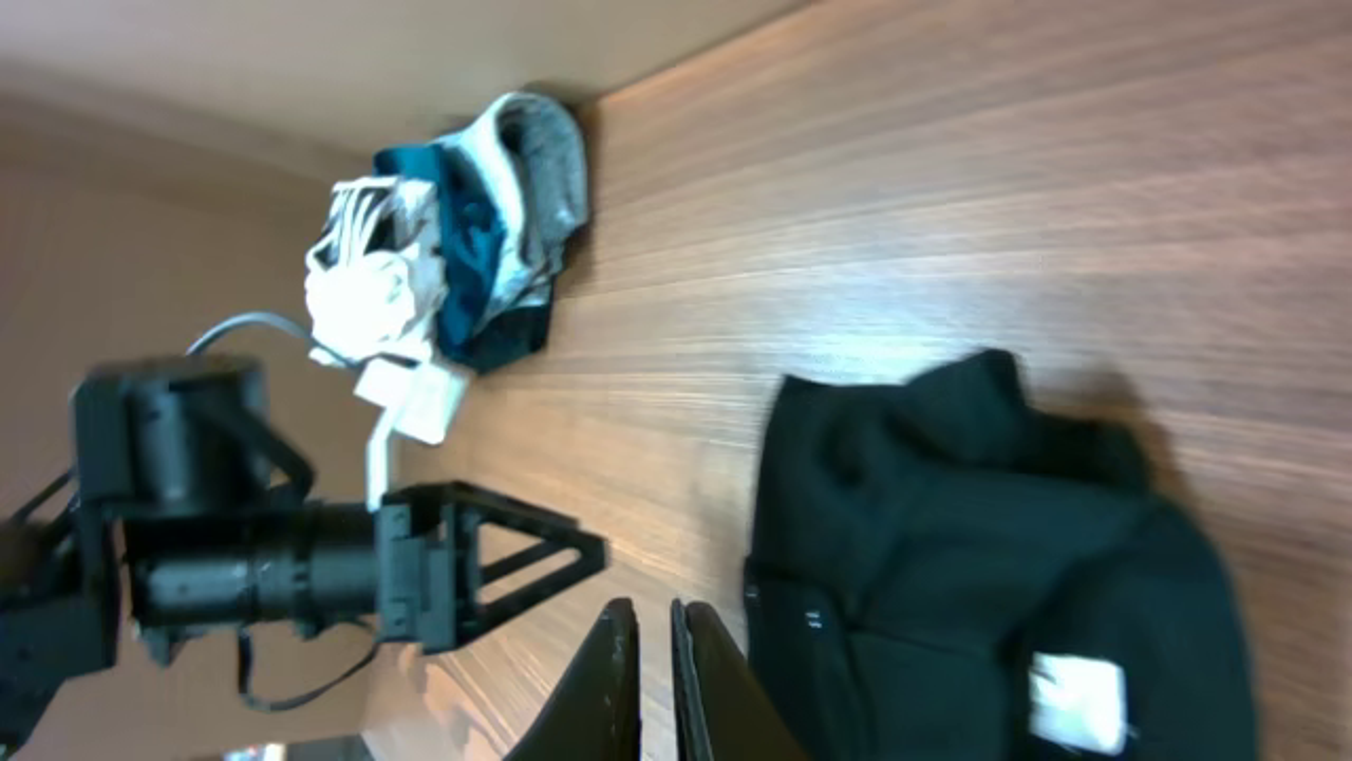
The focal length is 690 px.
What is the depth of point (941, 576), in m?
0.279
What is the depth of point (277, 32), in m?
0.531
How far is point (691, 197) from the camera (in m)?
0.490
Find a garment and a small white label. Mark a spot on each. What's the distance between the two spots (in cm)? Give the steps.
Garment: at (974, 548), depth ≈ 27.1 cm
Small white label: at (1078, 685), depth ≈ 24.9 cm
Gap in the image plane ≈ 5.4 cm
Depth gap = 27.1 - 24.9 = 2.2 cm
Total distance = sqrt(gap in the image plane^2 + depth gap^2) = sqrt(5.4^2 + 2.2^2) = 5.8 cm
